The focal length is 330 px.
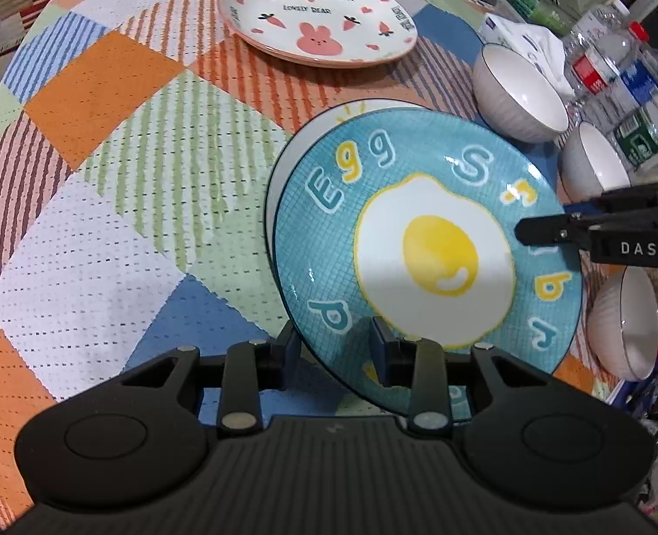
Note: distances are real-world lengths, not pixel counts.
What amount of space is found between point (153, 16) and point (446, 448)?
398 millimetres

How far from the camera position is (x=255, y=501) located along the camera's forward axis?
0.04 m

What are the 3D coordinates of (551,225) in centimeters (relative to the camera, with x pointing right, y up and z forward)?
(13.8, 2.4, 16.7)

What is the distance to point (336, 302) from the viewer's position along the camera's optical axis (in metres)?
0.16

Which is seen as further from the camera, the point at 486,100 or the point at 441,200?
the point at 486,100

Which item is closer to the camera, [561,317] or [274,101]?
[561,317]

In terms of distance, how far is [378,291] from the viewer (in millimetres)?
174

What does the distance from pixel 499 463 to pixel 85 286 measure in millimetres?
216

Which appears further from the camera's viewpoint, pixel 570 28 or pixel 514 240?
pixel 570 28

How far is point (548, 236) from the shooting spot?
0.17 metres

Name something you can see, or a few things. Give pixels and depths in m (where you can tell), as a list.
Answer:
- white plate (284, 172)
- checked cloth (109, 189): 0.180 m
- blue egg plate (429, 260): 0.185 m

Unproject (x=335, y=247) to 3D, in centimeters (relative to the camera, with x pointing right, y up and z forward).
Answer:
(0.4, 1.1, 17.2)

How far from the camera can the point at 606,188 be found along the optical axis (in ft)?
0.94

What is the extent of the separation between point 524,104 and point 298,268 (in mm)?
325

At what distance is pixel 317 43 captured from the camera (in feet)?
0.83

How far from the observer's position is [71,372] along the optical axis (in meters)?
0.14

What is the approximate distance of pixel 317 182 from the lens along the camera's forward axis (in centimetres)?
17.1

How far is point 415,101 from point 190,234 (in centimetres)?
22.8
